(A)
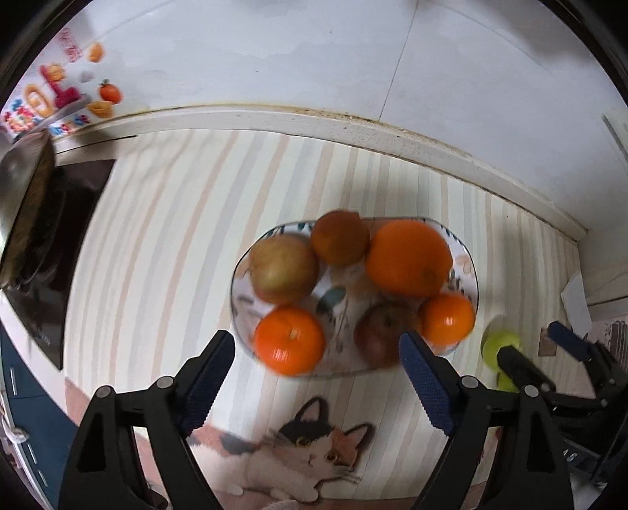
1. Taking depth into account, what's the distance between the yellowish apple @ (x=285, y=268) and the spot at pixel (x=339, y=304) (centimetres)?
8.5 cm
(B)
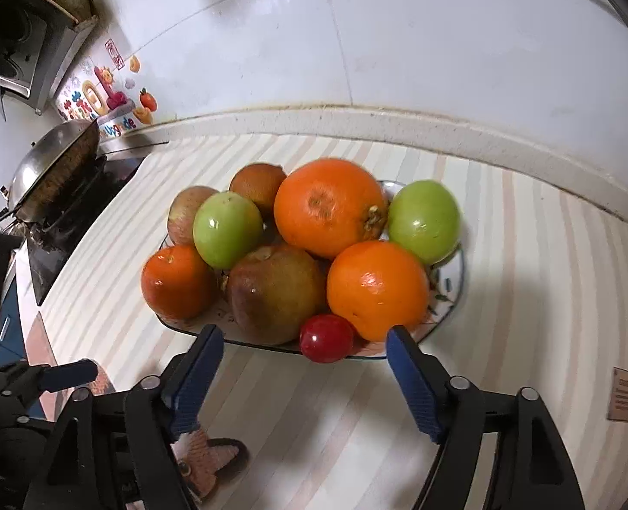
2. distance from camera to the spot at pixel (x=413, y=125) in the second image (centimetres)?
27.6 cm
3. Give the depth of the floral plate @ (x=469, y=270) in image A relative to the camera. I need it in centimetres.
24.8 cm
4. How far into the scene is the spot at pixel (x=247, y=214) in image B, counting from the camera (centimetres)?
17.6 cm
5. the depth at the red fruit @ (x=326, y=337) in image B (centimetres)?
14.3 cm
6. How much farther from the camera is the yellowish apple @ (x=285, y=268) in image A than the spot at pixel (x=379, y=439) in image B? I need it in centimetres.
5.7 cm
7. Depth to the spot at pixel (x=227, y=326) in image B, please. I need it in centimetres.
19.4 cm
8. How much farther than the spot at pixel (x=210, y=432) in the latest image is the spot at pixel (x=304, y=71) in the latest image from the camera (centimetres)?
12.2 cm
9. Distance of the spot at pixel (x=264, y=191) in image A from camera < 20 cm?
no
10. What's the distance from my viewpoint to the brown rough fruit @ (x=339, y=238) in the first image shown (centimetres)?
20.7 cm
